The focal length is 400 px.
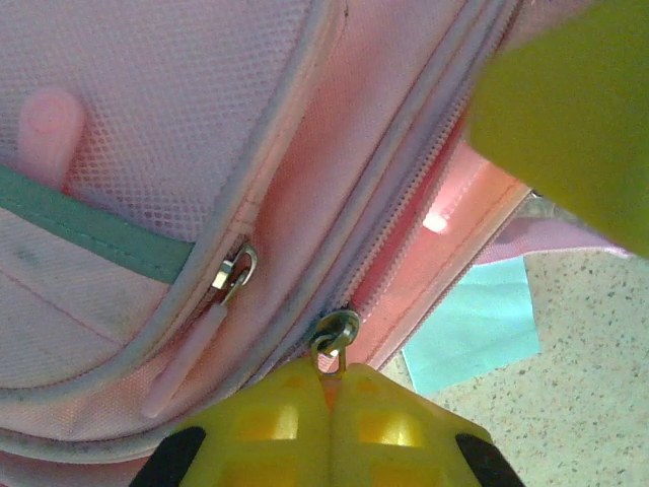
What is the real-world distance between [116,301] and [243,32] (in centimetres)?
6.0

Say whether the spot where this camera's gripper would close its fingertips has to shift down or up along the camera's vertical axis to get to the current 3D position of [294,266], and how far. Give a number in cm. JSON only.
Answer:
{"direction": "up", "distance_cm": 2.9}

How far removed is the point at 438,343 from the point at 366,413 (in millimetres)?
177

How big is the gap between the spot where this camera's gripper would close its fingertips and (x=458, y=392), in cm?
18.0

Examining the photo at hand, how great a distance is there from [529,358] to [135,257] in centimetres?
24.1

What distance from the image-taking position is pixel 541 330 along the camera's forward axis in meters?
0.238

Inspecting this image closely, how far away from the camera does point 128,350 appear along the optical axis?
0.272 feet

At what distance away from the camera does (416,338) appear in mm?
232

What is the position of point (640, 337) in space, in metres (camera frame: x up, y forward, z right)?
(-0.059, 0.243, 0.197)

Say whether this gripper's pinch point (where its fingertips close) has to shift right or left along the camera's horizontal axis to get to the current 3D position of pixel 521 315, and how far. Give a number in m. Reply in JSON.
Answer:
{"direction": "right", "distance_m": 0.113}

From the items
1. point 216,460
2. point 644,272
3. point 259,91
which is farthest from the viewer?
point 644,272

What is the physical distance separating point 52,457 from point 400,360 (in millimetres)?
182

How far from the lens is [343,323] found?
0.288 ft

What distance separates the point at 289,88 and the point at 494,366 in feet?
0.735

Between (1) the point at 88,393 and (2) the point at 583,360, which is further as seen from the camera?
(2) the point at 583,360

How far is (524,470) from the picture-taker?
25.9cm

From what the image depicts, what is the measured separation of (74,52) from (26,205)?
3.4cm

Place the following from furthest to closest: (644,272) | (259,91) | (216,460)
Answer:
(644,272) → (259,91) → (216,460)

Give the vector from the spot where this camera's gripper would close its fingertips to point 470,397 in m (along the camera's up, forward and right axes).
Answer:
(-0.062, 0.151, 0.089)

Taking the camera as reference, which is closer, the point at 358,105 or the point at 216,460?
the point at 216,460

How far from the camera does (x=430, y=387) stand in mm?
240

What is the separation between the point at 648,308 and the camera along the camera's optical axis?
0.239 m

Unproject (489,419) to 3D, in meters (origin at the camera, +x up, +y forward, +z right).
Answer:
(-0.112, 0.249, 0.105)

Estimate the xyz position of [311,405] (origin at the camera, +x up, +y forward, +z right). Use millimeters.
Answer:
(-29, 71, -2)

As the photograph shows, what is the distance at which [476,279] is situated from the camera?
0.224 metres

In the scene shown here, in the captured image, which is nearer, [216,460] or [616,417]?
[216,460]

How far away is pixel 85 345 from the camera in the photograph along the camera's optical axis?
0.275ft
